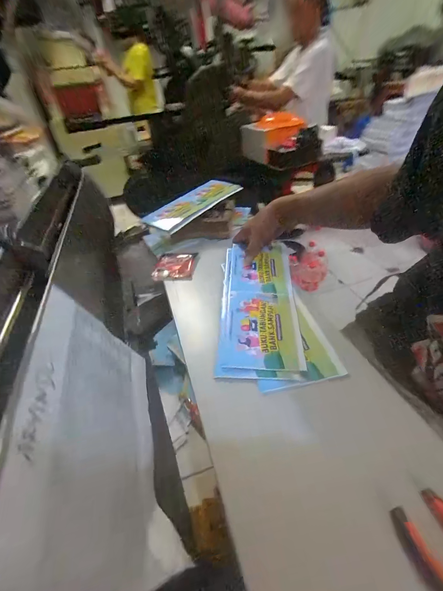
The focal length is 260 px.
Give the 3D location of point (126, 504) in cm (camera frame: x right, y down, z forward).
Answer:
(-9.5, 21.0, 26.1)

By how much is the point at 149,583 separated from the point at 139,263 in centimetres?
134.3

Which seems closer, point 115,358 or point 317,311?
point 115,358

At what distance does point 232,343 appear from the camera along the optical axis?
1.280 ft

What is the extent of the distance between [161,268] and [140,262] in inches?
36.92

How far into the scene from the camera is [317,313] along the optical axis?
1.410m

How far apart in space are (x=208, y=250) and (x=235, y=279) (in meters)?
0.172

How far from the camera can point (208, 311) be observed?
53.4 cm

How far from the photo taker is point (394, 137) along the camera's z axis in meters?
1.607

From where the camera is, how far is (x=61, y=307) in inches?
12.83

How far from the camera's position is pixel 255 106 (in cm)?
123.8

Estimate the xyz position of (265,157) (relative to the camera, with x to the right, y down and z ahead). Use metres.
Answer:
(0.186, -0.588, 1.102)

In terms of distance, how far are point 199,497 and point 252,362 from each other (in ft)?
2.156

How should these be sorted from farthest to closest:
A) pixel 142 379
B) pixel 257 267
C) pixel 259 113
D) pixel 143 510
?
1. pixel 259 113
2. pixel 257 267
3. pixel 142 379
4. pixel 143 510

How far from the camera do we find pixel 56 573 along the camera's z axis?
171 mm

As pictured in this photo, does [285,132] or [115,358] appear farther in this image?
[285,132]

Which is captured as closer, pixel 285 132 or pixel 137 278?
pixel 285 132

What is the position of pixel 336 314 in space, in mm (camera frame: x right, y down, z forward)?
(620, 104, 1391)

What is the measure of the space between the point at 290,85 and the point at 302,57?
206mm

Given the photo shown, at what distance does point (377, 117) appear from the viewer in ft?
5.676

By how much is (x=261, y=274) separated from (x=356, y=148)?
1061 mm

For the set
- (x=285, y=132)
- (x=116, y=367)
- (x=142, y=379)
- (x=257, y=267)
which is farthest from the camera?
(x=285, y=132)

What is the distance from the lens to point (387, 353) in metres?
0.388
